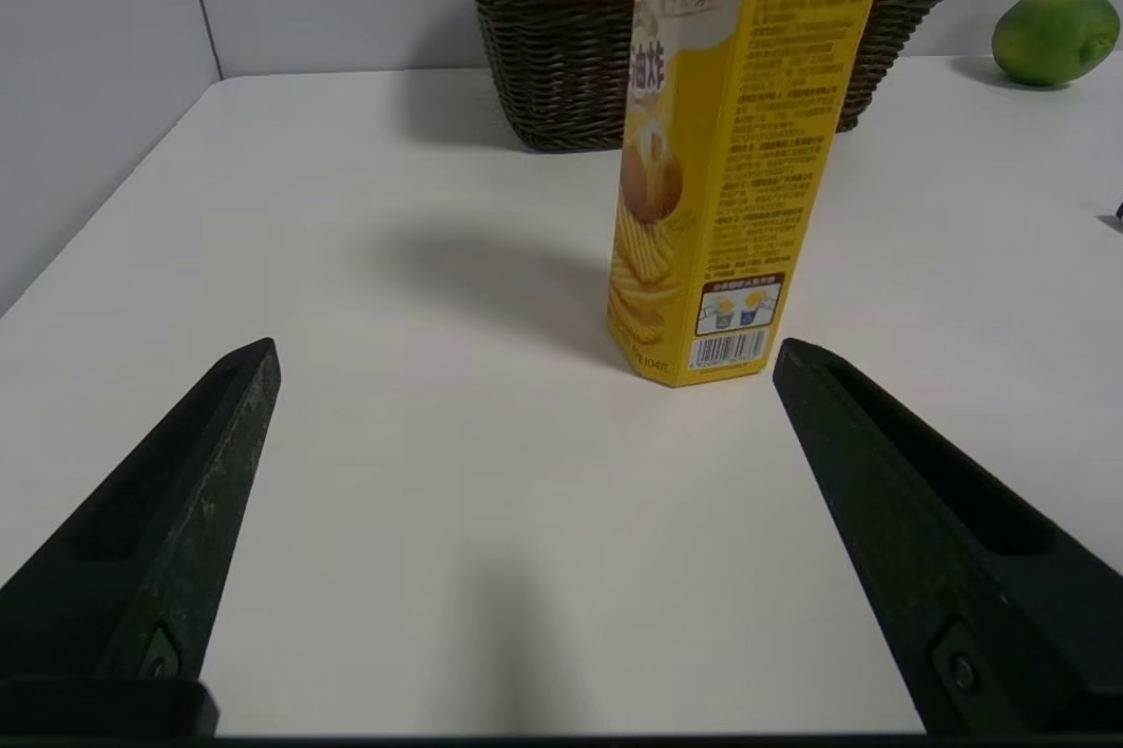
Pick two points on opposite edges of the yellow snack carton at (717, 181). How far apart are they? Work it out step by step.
True size ~ 6.7 cm
Edge pixels: (621, 173), (815, 191)
Size in pixels = sqrt((815 - 621)**2 + (191 - 173)**2) = 195 px
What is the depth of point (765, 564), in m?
0.218
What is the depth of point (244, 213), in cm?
41.3
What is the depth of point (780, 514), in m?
0.232
